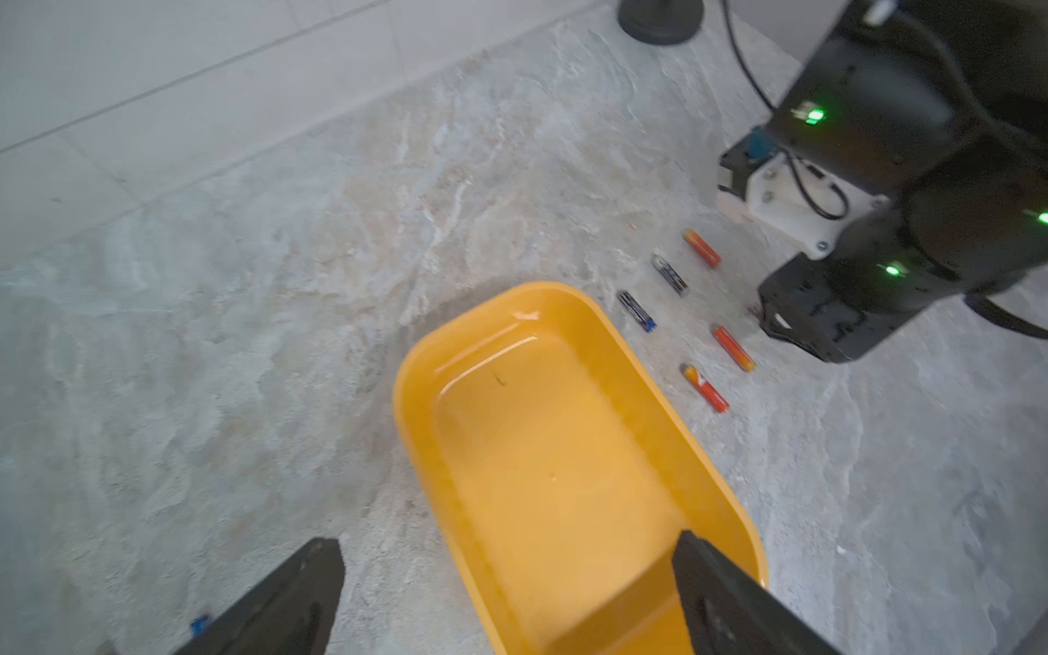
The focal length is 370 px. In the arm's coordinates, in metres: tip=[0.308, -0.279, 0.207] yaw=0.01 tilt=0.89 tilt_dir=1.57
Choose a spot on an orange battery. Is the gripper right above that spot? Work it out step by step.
Orange battery: at (722, 335)
Going straight down, the gripper lands at: (510, 527)
Offset right in the picture ≈ 0.185 m
Offset up in the picture ≈ 0.141 m
Picture right, in the arm's axes = (cos(yaw), sin(yaw)) = (cos(0.01), sin(0.01)) = (1.000, 0.010)
Picture up, in the arm's axes = (-sin(yaw), cos(yaw)) = (-0.010, 1.000)
Move = offset right * picture right + offset up * picture up = 0.185 * (1.000, 0.010) + 0.141 * (-0.010, 1.000) = (0.184, 0.143) m
Goal = tip + move = (0.308, -0.279) + (0.184, 0.143) = (0.492, -0.136) m
Length of the move = sqrt(0.184^2 + 0.143^2) = 0.233 m
Lined up (within 0.02 m)? 0.233 >= 0.02, so no
